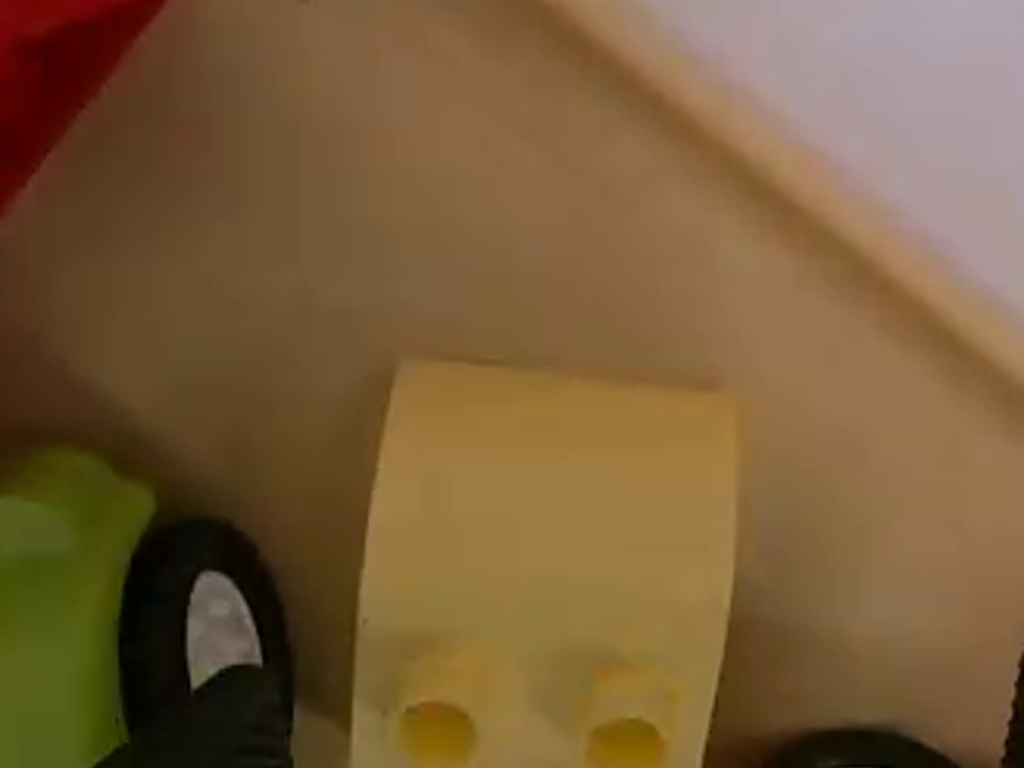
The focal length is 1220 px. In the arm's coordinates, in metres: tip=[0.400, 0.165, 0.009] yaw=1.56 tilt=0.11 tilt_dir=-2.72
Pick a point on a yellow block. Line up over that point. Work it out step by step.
Yellow block: at (551, 569)
Spot straight below the gripper: (657, 621)
Offset right in the image ≈ -0.009 m
Offset up in the image ≈ 0.006 m
Image right, in the arm's axes = (cos(yaw), sin(yaw)) = (cos(1.56), sin(1.56)) = (0.011, 1.000)
Image up, in the arm's axes = (-sin(yaw), cos(yaw)) = (-1.000, 0.011)
Move = offset right · image right + offset up · image up = -0.009 · (0.011, 1.000) + 0.006 · (-1.000, 0.011) = (-0.006, -0.009) m
Goal = tip + move = (0.400, 0.165) + (-0.006, -0.009) = (0.394, 0.156) m
Length of the move = √((-0.006)² + (-0.009)²) = 0.011 m
Lined up already (within 0.02 m)? 0.011 < 0.02, so yes
